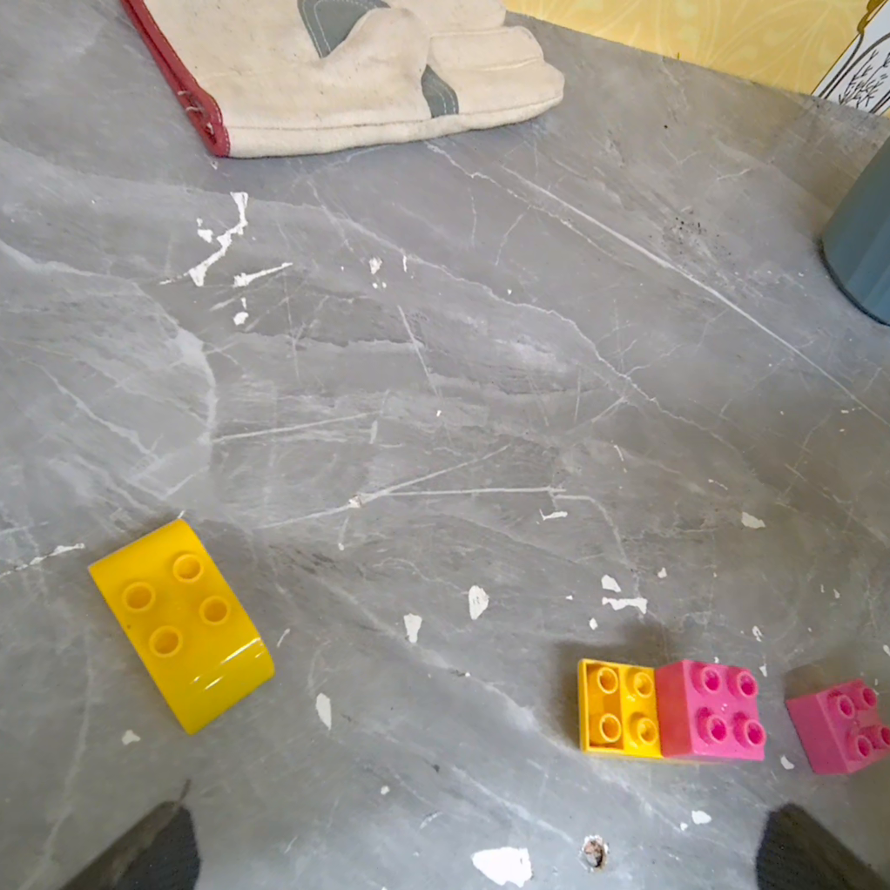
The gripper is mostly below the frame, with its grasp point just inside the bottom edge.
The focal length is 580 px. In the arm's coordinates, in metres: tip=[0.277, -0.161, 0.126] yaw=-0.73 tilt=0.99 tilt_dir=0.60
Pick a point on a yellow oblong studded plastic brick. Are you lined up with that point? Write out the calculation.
Yellow oblong studded plastic brick: at (194, 637)
Spot straight below the gripper: (346, 834)
Offset right in the picture ≈ -0.057 m
Offset up in the picture ≈ 0.053 m
Picture right, in the arm's axes = (cos(yaw), sin(yaw)) = (cos(-0.73), sin(-0.73)) = (0.745, -0.667)
Picture up, in the arm's axes = (-sin(yaw), cos(yaw)) = (0.667, 0.745)
Move = offset right × picture right + offset up × picture up = -0.057 × (0.745, -0.667) + 0.053 × (0.667, 0.745) = (-0.007, 0.078) m
Target = tip + move = (0.277, -0.161) + (-0.007, 0.078) = (0.270, -0.083) m
Distance to move = √((-0.007)² + 0.078²) = 0.078 m
Lined up (within 0.02 m)? 0.078 ≥ 0.02, so no
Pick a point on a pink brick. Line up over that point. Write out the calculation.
Pink brick: at (704, 694)
Spot straight below the gripper: (346, 834)
Offset right in the picture ≈ 0.121 m
Offset up in the picture ≈ 0.042 m
Picture right, in the arm's axes = (cos(yaw), sin(yaw)) = (cos(-0.73), sin(-0.73)) = (0.745, -0.667)
Picture up, in the arm's axes = (-sin(yaw), cos(yaw)) = (0.667, 0.745)
Move = offset right × picture right + offset up × picture up = 0.121 × (0.745, -0.667) + 0.042 × (0.667, 0.745) = (0.118, -0.049) m
Target = tip + move = (0.277, -0.161) + (0.118, -0.049) = (0.395, -0.210) m
Distance to move = √(0.118² + (-0.049)²) = 0.128 m
Lined up to begin with (within 0.02 m)? 0.128 ≥ 0.02, so no
